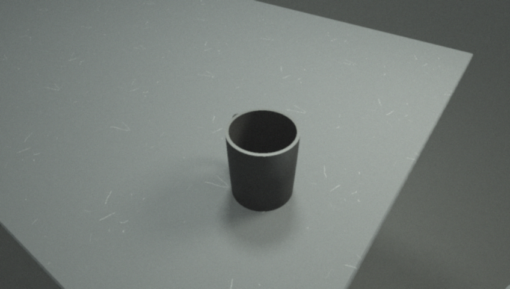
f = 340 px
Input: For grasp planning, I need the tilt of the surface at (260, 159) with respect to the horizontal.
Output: 89°
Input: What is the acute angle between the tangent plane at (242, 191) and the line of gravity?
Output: 2°
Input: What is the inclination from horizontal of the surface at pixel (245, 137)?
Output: 89°
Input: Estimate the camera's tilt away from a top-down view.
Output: 49°
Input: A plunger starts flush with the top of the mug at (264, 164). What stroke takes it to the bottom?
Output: 3.7 inches
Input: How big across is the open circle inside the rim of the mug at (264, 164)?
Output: 3.1 inches
